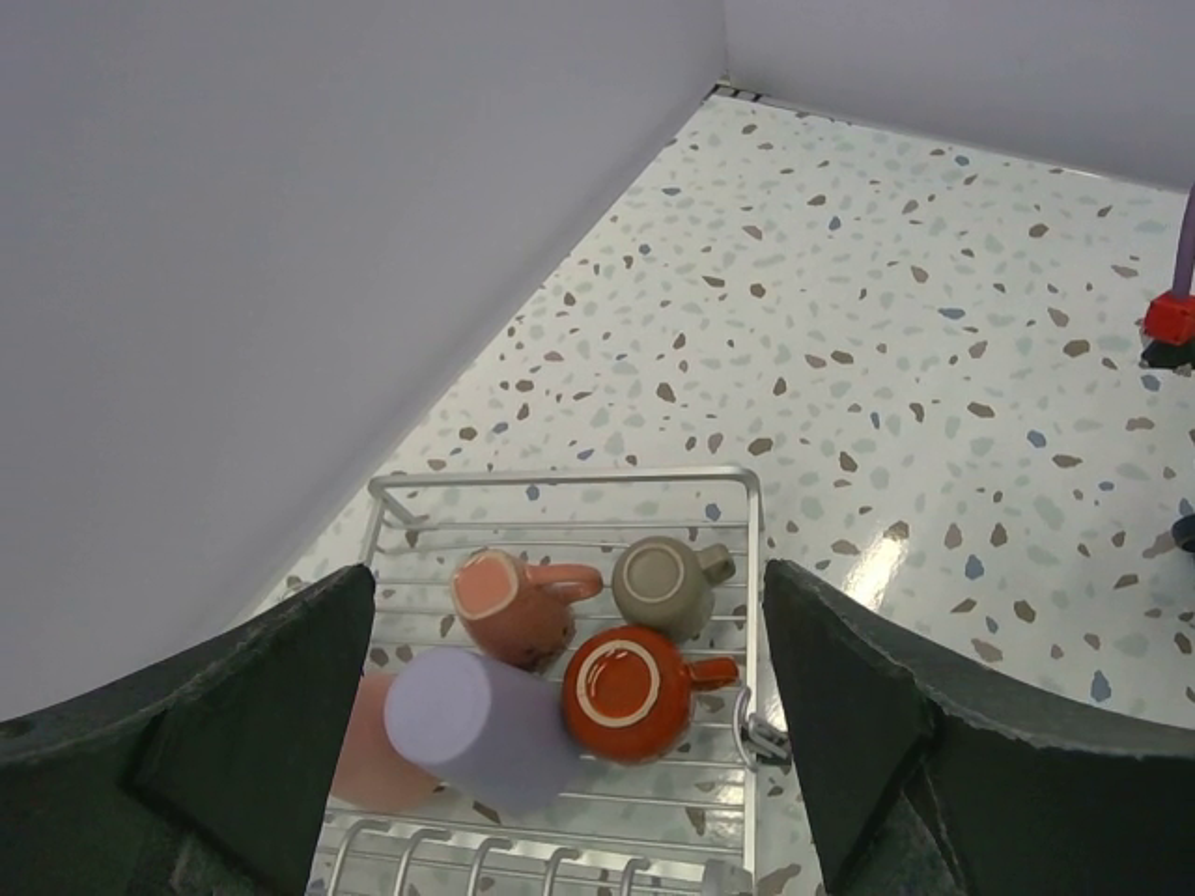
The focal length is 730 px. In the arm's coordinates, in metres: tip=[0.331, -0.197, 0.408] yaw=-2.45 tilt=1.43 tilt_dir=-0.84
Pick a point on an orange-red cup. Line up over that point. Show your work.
Orange-red cup: pixel (628, 693)
Going straight down, the gripper lands at: (746, 818)
Gap right in the picture ≈ -0.053 m
Gap up in the picture ≈ 0.057 m
Picture right, in the arm's axes = (cos(yaw), sin(yaw)) = (cos(-2.45), sin(-2.45)) = (-0.770, -0.638)
Picture up, in the arm's axes = (-sin(yaw), cos(yaw)) = (0.638, -0.770)
Move = gap right × picture right + gap up × picture up = -0.053 × (-0.770, -0.638) + 0.057 × (0.638, -0.770) = (0.077, -0.010) m
Goal = tip + move = (0.331, -0.197) + (0.077, -0.010) = (0.408, -0.207) m
Distance to move = √(0.077² + (-0.010)²) = 0.078 m
Lined up already (within 0.02 m)? 0.078 ≥ 0.02, so no
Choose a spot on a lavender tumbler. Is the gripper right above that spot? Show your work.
Lavender tumbler: pixel (471, 725)
Going straight down, the gripper lands at: (746, 818)
Gap right in the picture ≈ -0.118 m
Gap up in the picture ≈ 0.028 m
Picture right, in the arm's axes = (cos(yaw), sin(yaw)) = (cos(-2.45), sin(-2.45)) = (-0.770, -0.638)
Picture up, in the arm's axes = (-sin(yaw), cos(yaw)) = (0.638, -0.770)
Move = gap right × picture right + gap up × picture up = -0.118 × (-0.770, -0.638) + 0.028 × (0.638, -0.770) = (0.109, 0.054) m
Goal = tip + move = (0.331, -0.197) + (0.109, 0.054) = (0.440, -0.143) m
Distance to move = √(0.109² + 0.054²) = 0.122 m
Lined up (within 0.02 m)? 0.122 ≥ 0.02, so no
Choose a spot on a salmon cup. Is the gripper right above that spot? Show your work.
Salmon cup: pixel (501, 594)
Going straight down, the gripper lands at: (746, 818)
Gap right in the picture ≈ -0.124 m
Gap up in the picture ≈ 0.113 m
Picture right, in the arm's axes = (cos(yaw), sin(yaw)) = (cos(-2.45), sin(-2.45)) = (-0.770, -0.638)
Picture up, in the arm's axes = (-sin(yaw), cos(yaw)) = (0.638, -0.770)
Move = gap right × picture right + gap up × picture up = -0.124 × (-0.770, -0.638) + 0.113 × (0.638, -0.770) = (0.168, -0.008) m
Goal = tip + move = (0.331, -0.197) + (0.168, -0.008) = (0.499, -0.205) m
Distance to move = √(0.168² + (-0.008)²) = 0.168 m
Lined up (within 0.02 m)? 0.168 ≥ 0.02, so no
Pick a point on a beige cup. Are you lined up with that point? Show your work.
Beige cup: pixel (665, 583)
Going straight down, the gripper lands at: (746, 818)
Gap right in the picture ≈ -0.028 m
Gap up in the picture ≈ 0.124 m
Picture right, in the arm's axes = (cos(yaw), sin(yaw)) = (cos(-2.45), sin(-2.45)) = (-0.770, -0.638)
Picture up, in the arm's axes = (-sin(yaw), cos(yaw)) = (0.638, -0.770)
Move = gap right × picture right + gap up × picture up = -0.028 × (-0.770, -0.638) + 0.124 × (0.638, -0.770) = (0.101, -0.078) m
Goal = tip + move = (0.331, -0.197) + (0.101, -0.078) = (0.432, -0.275) m
Distance to move = √(0.101² + (-0.078)²) = 0.128 m
Lined up (within 0.02 m)? 0.128 ≥ 0.02, so no
